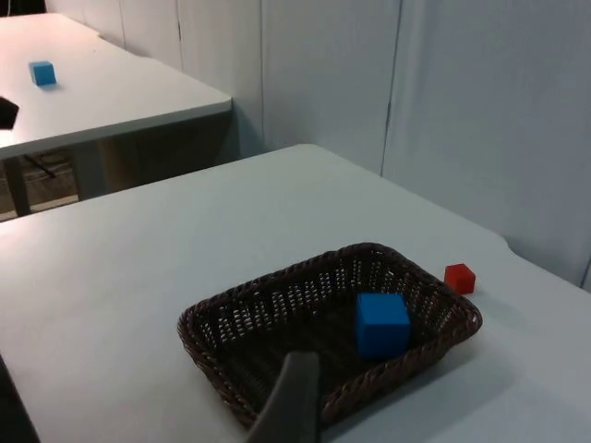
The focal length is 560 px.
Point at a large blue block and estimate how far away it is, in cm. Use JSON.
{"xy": [383, 324], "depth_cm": 58.7}
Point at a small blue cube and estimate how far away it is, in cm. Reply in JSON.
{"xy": [42, 71], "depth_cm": 142.5}
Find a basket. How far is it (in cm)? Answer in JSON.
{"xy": [232, 318], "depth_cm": 61.8}
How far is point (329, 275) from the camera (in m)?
0.69
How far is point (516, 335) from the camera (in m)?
0.68
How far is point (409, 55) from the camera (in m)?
0.91
